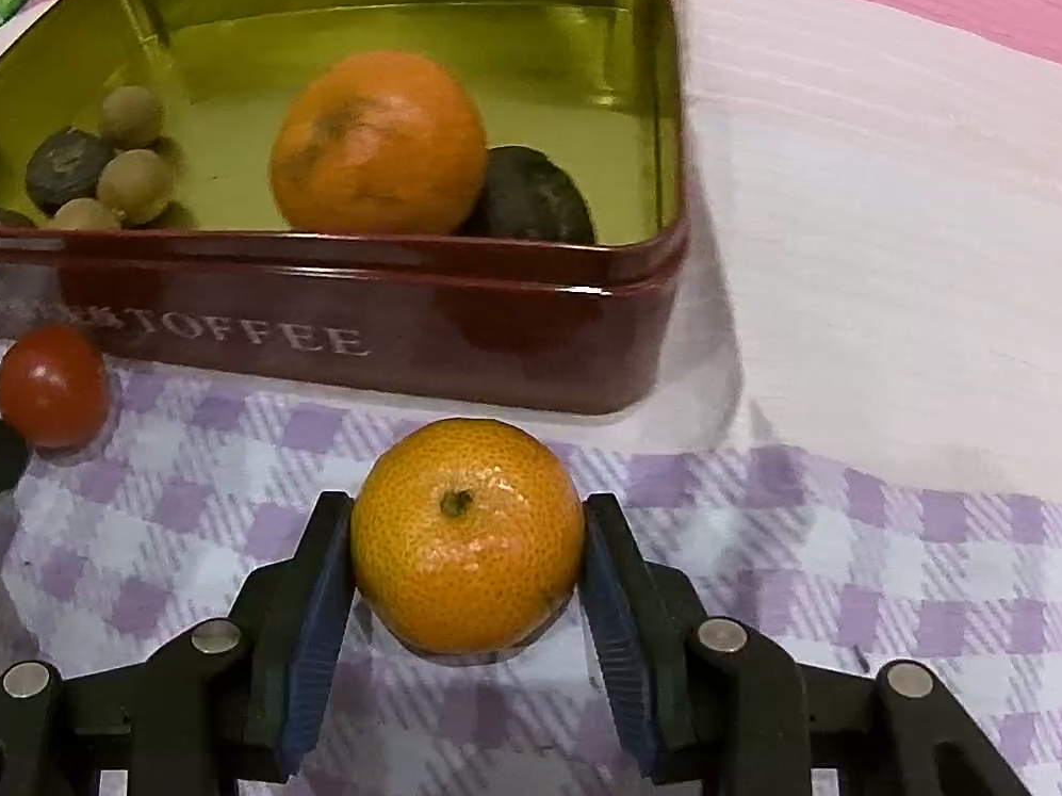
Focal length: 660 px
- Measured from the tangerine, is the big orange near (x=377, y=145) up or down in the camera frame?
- Up
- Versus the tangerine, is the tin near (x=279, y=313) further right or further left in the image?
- Left
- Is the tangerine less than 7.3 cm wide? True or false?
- True
